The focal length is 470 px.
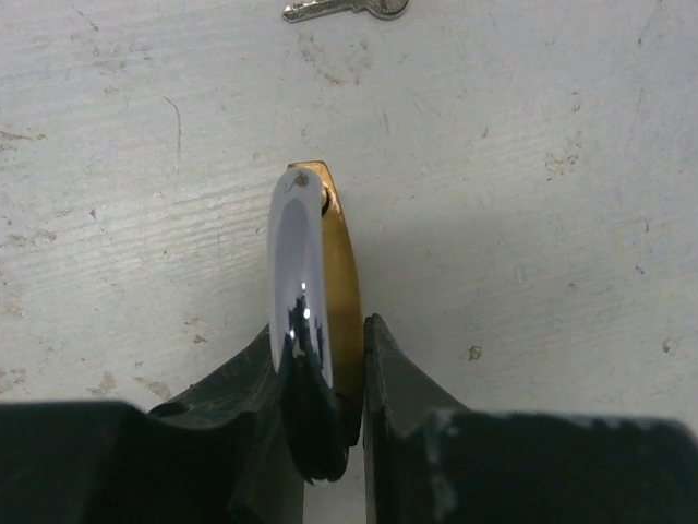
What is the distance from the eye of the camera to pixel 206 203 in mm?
153

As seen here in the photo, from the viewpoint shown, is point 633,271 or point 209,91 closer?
point 209,91

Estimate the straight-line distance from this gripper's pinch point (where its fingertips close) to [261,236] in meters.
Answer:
0.04

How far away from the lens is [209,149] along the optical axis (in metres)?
0.15

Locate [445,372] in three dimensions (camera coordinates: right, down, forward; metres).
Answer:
(0.034, 0.039, 0.165)

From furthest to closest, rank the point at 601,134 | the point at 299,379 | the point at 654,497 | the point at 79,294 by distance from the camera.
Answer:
the point at 601,134 > the point at 79,294 > the point at 299,379 > the point at 654,497

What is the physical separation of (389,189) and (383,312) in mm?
42

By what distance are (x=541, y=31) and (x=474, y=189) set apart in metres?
0.06

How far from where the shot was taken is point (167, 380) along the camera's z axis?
152 millimetres

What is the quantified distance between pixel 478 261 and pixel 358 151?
0.06 m

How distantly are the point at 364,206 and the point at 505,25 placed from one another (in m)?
0.08

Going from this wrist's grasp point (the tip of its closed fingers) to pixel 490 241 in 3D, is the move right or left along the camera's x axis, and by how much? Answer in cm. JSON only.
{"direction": "right", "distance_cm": 5.5}

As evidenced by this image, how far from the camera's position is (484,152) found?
0.17 metres

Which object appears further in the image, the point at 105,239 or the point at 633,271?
the point at 633,271

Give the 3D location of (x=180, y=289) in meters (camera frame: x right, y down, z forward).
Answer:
(-0.054, 0.009, 0.152)

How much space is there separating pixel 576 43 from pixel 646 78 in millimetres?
31

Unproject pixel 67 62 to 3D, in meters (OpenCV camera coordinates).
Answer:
(-0.088, -0.062, 0.147)

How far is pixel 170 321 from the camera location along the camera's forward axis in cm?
15.2

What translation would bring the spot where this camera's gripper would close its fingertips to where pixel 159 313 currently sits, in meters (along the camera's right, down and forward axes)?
(-0.056, -0.002, 0.002)

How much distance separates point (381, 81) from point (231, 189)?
2.45 inches

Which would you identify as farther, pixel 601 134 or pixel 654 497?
pixel 601 134

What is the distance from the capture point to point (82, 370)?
0.15 meters

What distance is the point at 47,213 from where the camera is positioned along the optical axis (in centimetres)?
14.6

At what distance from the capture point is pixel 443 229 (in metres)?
0.17

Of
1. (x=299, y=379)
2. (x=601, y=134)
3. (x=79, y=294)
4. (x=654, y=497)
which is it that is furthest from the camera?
(x=601, y=134)

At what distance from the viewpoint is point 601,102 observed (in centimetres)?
17.3

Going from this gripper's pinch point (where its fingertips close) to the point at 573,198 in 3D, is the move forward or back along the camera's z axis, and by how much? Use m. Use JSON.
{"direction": "forward", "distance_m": 0.022}
